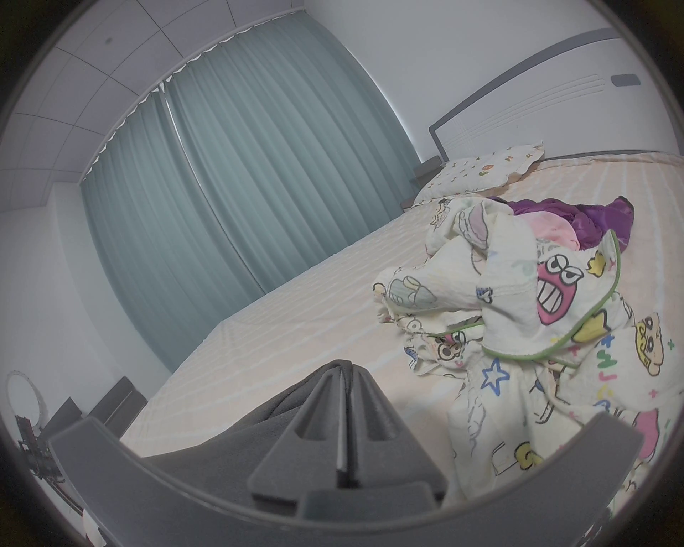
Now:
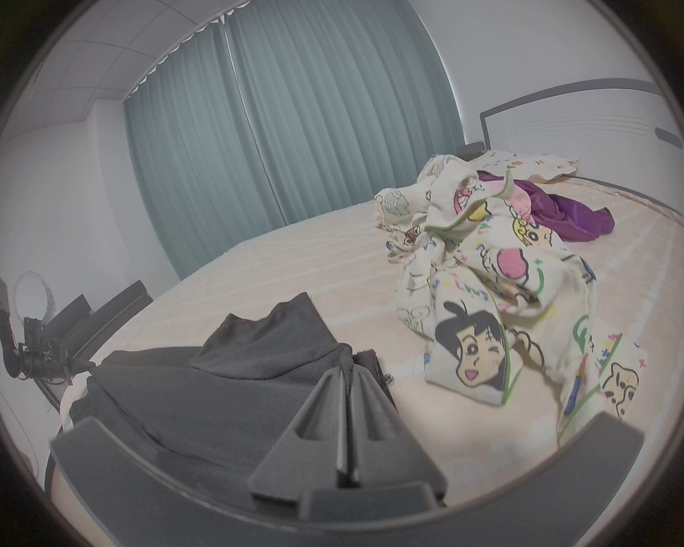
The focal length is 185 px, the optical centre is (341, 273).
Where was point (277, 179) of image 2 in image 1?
[244, 247]
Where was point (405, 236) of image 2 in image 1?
[438, 343]
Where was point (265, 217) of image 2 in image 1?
[241, 290]
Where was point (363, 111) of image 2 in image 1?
[314, 157]
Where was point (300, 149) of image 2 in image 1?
[260, 211]
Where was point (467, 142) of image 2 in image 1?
[423, 160]
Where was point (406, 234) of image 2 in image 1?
[439, 340]
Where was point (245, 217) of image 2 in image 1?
[220, 292]
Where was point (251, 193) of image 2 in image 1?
[220, 267]
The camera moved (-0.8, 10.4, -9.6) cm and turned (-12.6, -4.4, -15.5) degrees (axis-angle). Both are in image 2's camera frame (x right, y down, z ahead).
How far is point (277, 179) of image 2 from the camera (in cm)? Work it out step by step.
Match in image 1: (244, 247)
Lens distortion: too large to triangulate
Estimated depth ≈ 140.5 cm
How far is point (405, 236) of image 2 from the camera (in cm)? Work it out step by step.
Match in image 1: (438, 343)
Lens distortion: too large to triangulate
Estimated depth ≈ 24.9 cm
